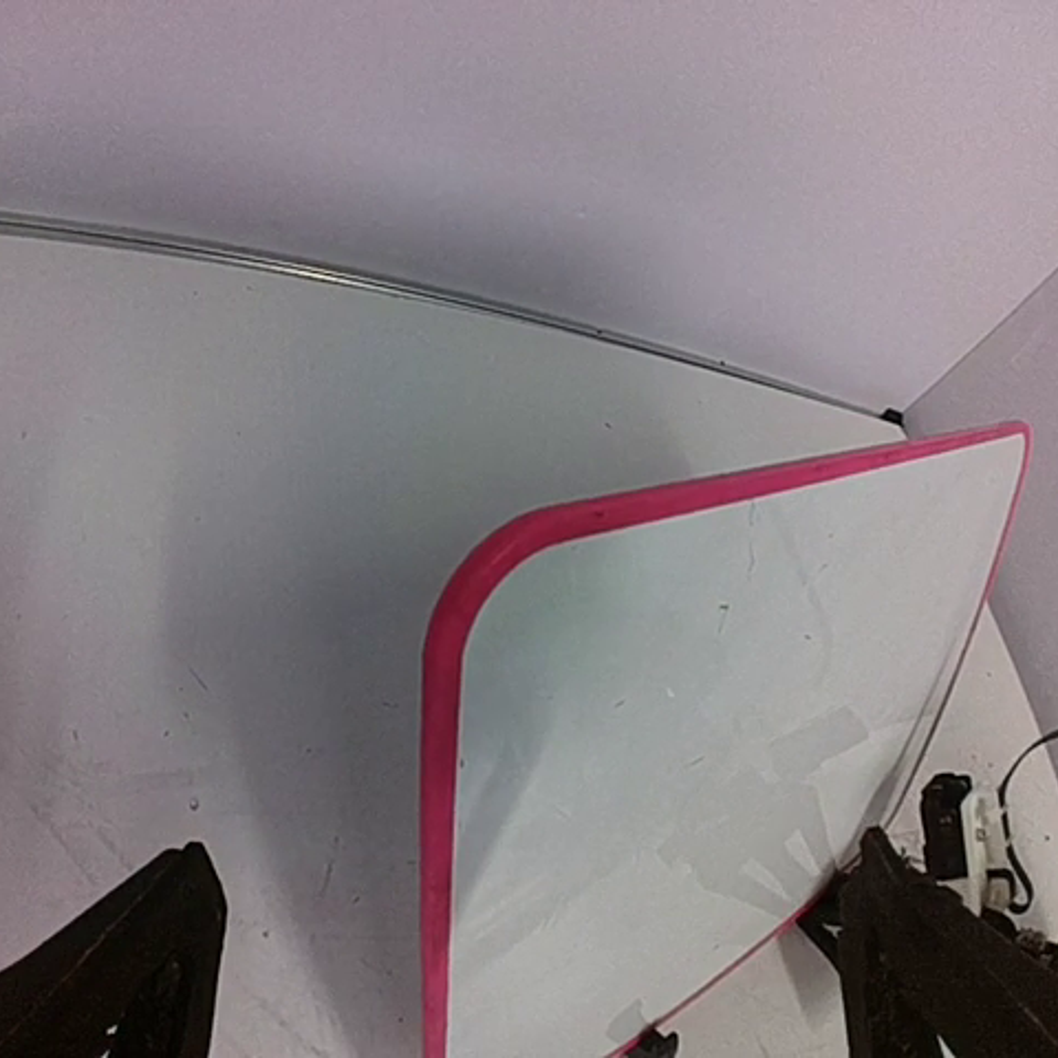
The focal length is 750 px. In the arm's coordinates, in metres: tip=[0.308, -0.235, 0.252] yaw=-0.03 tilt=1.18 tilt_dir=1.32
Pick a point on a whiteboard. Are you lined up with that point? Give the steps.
Whiteboard: at (688, 682)
Spot straight below the gripper: (255, 965)
Offset right in the image ≈ 0.065 m
Offset up in the image ≈ 0.066 m
Image right, in the arm's axes = (cos(yaw), sin(yaw)) = (cos(-0.03), sin(-0.03)) = (1.000, -0.030)
Image up, in the arm's axes = (-sin(yaw), cos(yaw)) = (0.030, 1.000)
Move = offset right · image right + offset up · image up = 0.065 · (1.000, -0.030) + 0.066 · (0.030, 1.000) = (0.067, 0.064) m
New position = tip + move = (0.308, -0.235) + (0.067, 0.064) = (0.375, -0.171) m
Length of the move = √(0.067² + 0.064²) = 0.093 m
Lined up (within 0.02 m)? 0.093 ≥ 0.02, so no
